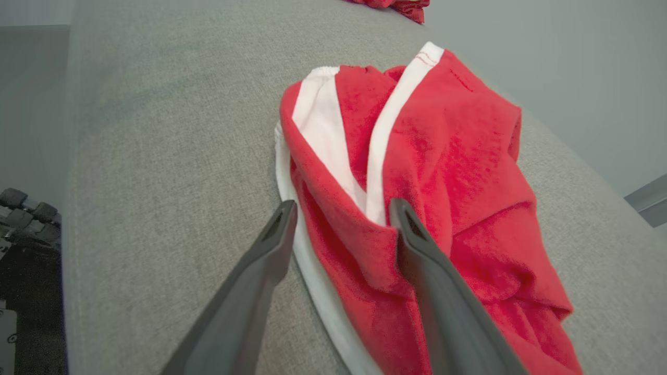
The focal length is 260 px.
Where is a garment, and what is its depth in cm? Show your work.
Pixel: (399, 133)
Opposite edges: (297, 258), (535, 199)
Apparent span = √((535 − 297)² + (258 − 199)²) = 245 px
Actual span ≈ 12.2 cm
Depth = focal length × actual span ÷ apparent span = 260 × 12.2 ÷ 245 = 12.9 cm
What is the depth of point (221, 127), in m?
0.18
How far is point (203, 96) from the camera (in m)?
0.19
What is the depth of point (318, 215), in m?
0.13
